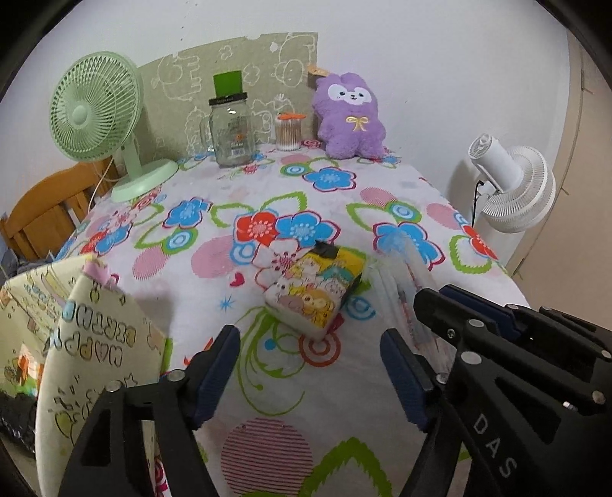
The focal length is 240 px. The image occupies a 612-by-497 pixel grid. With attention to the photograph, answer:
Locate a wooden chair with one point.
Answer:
(46,214)

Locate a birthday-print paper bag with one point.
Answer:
[88, 344]

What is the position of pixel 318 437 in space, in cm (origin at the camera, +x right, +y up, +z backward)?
(0.6, -10.4, -11.7)

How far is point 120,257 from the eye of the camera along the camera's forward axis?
0.235 m

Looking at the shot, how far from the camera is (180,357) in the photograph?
152 mm

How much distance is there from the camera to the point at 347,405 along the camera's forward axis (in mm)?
131

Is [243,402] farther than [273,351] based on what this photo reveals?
No

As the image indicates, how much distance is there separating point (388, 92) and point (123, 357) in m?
0.662

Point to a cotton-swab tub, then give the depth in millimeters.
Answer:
[289, 132], 423 millimeters

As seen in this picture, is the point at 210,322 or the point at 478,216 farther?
the point at 478,216

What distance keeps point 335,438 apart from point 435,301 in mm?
100

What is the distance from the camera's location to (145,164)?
0.432 m

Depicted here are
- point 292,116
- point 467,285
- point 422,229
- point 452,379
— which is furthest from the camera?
point 292,116

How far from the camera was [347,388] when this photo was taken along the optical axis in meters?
0.139

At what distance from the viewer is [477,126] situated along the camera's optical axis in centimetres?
48.6

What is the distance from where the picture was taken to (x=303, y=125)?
0.486 metres

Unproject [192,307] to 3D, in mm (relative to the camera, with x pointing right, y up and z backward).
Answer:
(-101, -35, -185)

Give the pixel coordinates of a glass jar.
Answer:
(230, 130)

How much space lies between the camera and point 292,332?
0.170 meters

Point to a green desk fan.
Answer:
(96, 111)

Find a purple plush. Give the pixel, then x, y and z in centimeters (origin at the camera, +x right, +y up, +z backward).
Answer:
(350, 115), at (7.9, 28.6, -37.0)

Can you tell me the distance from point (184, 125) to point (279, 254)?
471mm

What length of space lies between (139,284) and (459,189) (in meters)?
0.877
